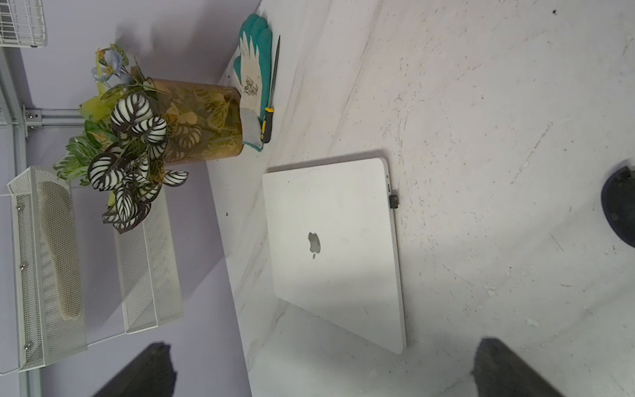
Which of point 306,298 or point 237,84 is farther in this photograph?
point 237,84

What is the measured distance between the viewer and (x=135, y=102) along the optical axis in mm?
467

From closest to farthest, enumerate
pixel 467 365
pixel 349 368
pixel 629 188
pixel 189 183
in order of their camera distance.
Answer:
pixel 629 188, pixel 467 365, pixel 349 368, pixel 189 183

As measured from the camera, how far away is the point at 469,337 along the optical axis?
0.333 m

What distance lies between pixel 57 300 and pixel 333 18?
63.8cm

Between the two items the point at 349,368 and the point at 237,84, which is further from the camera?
the point at 237,84

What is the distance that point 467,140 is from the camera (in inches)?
12.01

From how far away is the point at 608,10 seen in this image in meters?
0.212

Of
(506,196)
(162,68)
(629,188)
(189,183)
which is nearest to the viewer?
(629,188)

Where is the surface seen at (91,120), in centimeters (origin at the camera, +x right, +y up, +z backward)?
(-36.7, 11.9, -53.3)

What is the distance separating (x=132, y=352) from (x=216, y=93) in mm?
552

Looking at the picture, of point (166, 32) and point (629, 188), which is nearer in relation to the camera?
point (629, 188)

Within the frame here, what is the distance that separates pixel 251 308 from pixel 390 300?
456 mm

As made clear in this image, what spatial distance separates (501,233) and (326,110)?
270mm

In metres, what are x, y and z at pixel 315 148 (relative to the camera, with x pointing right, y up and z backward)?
(-0.003, 0.072, -0.497)

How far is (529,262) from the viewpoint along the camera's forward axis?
27.9cm

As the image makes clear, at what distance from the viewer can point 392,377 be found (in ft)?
1.401

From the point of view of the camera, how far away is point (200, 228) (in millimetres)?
889

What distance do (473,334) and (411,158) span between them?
17.1 centimetres

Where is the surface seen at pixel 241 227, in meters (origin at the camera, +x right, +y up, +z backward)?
(-0.173, -0.057, -0.761)

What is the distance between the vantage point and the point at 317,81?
0.472 metres

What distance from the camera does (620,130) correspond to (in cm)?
21.9

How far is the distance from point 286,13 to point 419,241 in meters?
0.386
